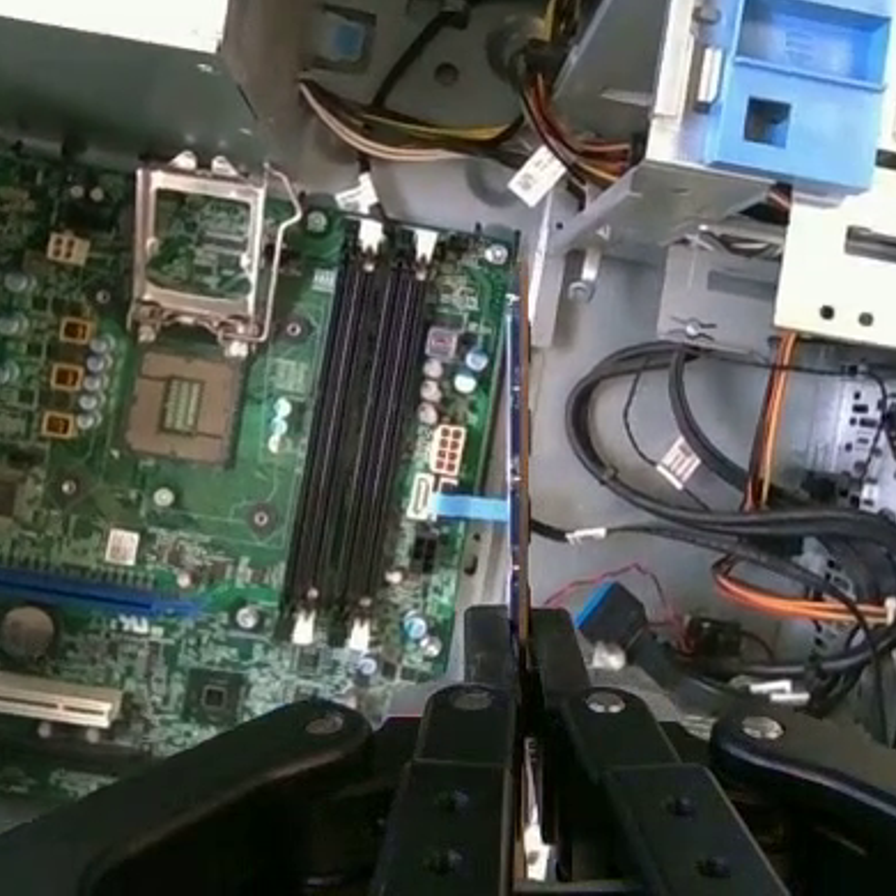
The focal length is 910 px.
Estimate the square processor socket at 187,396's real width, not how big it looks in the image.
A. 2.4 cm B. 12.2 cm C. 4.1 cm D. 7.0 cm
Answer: C
